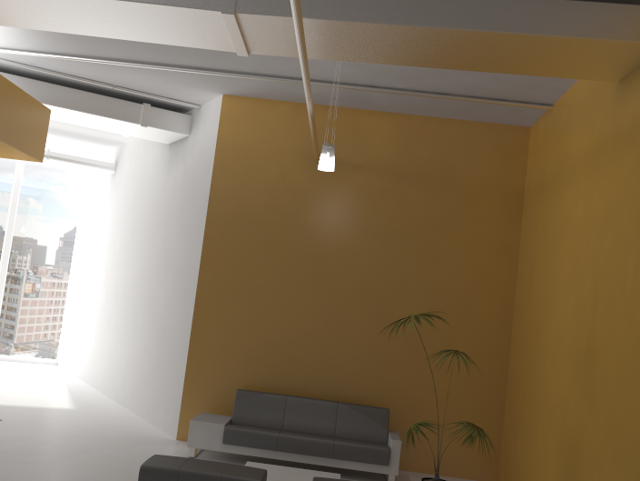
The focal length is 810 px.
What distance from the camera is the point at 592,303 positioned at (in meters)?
7.12

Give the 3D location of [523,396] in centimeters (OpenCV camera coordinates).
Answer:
(230, 177, 925)

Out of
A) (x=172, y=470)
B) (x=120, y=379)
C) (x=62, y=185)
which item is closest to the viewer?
(x=172, y=470)

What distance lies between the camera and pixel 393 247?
10355mm

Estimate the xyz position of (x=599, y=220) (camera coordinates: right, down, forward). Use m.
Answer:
(2.46, -0.18, 7.16)

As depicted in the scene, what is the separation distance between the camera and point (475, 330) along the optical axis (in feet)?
33.6

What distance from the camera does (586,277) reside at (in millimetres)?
7351

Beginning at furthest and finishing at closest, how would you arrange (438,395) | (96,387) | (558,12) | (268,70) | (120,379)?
1. (96,387)
2. (120,379)
3. (438,395)
4. (268,70)
5. (558,12)

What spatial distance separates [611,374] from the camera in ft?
21.1

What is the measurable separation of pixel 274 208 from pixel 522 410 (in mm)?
3893

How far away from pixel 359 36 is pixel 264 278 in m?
4.56

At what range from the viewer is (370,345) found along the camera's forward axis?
33.6 ft

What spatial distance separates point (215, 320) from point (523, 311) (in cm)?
382

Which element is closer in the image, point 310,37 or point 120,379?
point 310,37

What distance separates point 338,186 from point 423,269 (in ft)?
5.00

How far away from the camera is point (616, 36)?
19.9 feet

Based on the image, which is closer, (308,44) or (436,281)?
(308,44)

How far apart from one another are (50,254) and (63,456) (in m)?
9.64

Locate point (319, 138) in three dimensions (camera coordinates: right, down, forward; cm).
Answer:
(-1, -133, 1051)

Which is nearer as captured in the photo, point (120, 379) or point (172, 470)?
point (172, 470)

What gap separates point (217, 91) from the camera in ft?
34.3

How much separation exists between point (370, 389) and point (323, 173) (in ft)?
9.25

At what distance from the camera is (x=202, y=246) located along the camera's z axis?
1041 centimetres
